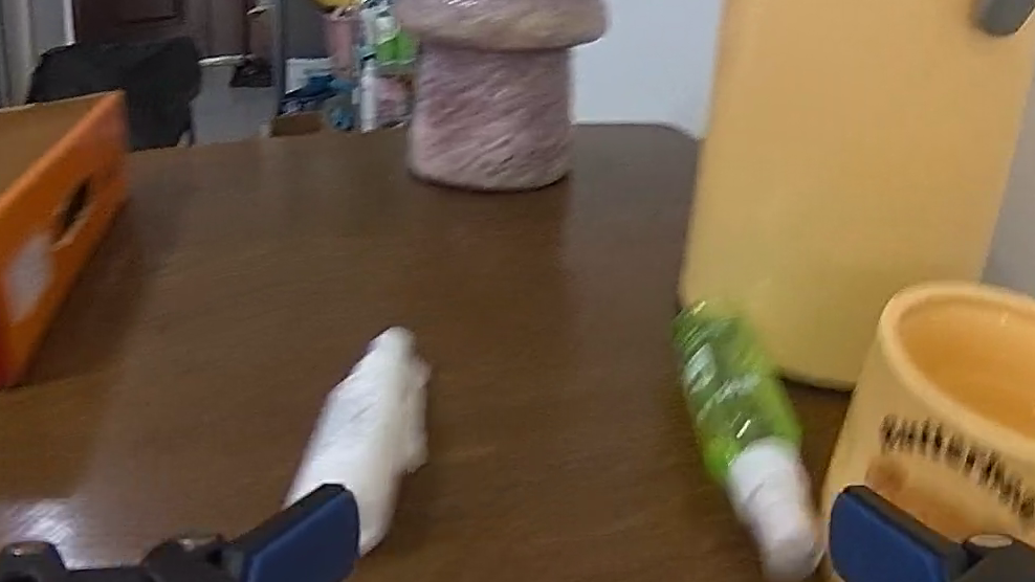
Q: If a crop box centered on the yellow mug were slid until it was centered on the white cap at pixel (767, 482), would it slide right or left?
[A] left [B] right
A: A
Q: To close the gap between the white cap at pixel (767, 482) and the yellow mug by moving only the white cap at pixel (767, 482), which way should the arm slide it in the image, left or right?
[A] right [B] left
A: A
